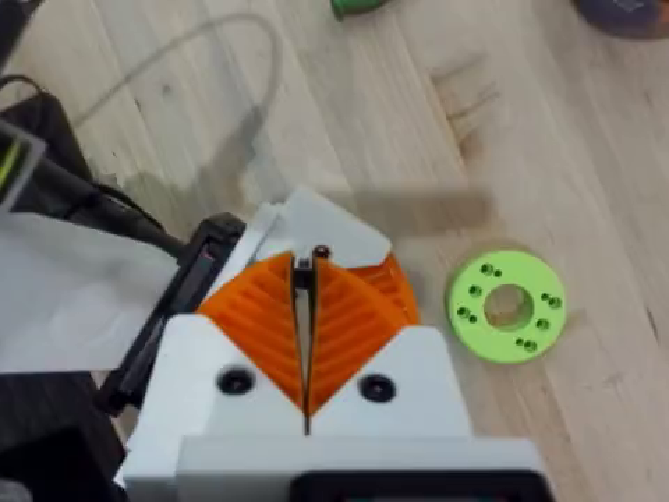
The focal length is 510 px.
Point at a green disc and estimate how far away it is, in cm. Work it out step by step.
Location: (510, 342)
Endpoints: (448, 306), (565, 306)
Size in pixels = 565 - 448 = 117 px
Physical size ≈ 9.1 cm
Depth = focal length × physical size / size in pixels = 510 × 9.1 / 117 = 39.7 cm
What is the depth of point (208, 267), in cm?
22.5
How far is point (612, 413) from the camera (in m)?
0.41
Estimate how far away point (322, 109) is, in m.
0.41
